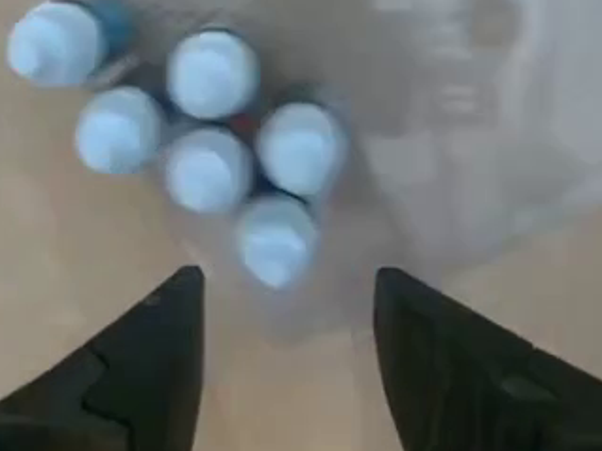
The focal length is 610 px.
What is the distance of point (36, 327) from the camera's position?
192 mm

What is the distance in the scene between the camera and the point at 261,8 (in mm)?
154

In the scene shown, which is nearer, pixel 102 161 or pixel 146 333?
pixel 146 333

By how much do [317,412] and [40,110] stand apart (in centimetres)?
13.0

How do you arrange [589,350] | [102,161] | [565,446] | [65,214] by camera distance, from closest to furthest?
[565,446] < [102,161] < [65,214] < [589,350]

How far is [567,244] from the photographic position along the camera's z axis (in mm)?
183

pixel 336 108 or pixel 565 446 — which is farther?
pixel 336 108

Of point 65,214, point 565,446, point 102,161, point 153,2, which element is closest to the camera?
point 565,446

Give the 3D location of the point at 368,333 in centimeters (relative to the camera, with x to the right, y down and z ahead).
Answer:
(2.0, 3.3, 19.4)

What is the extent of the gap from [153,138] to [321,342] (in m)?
0.092

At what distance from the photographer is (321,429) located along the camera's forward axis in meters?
0.209

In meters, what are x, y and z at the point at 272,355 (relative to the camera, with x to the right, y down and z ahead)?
(-0.010, 0.042, 0.197)

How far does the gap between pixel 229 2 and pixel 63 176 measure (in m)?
0.069

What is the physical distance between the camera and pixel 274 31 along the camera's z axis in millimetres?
156

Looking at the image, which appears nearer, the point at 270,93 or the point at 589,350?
the point at 270,93

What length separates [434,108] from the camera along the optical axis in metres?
0.166

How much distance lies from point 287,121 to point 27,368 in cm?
13.1

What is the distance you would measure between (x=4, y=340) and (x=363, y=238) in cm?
12.2

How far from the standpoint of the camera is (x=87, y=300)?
0.188 meters

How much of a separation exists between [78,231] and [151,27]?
0.214ft

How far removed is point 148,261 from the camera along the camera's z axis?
7.21 inches

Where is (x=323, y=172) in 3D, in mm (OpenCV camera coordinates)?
(5, -12, 136)

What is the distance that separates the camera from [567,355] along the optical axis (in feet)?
0.652
